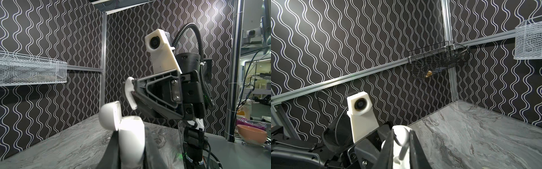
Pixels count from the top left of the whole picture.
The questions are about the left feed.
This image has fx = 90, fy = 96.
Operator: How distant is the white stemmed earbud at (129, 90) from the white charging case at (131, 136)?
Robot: 4.3 cm.
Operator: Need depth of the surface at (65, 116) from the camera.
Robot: 66.7 cm.
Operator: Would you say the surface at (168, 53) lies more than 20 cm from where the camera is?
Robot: No.
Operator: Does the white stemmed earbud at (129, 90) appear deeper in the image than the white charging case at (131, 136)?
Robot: Yes.
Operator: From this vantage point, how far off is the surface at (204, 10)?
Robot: 64.8 cm.
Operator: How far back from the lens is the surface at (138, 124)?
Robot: 7.5 cm.
